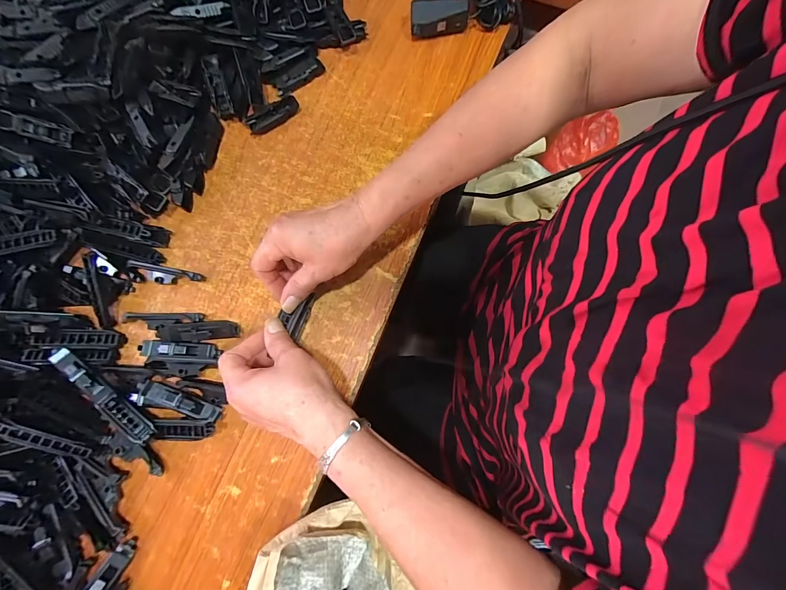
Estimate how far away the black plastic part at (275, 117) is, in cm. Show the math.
Edge pixels: (249, 129), (297, 101)
True size ≈ 6.7 cm
Apparent size = √((297 - 249)² + (129 - 101)²) = 56 px
Focal length ≈ 350 px
Distance from the camera = focal length × true size / apparent size = 350 × 6.7 / 56 = 41.9 cm
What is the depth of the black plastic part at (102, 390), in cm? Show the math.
Edge pixels: (52, 351), (150, 439)
True size ≈ 12.7 cm
Apparent size = √((150 - 52)² + (439 - 351)²) = 132 px
Distance from the camera = focal length × true size / apparent size = 350 × 12.7 / 132 = 33.7 cm
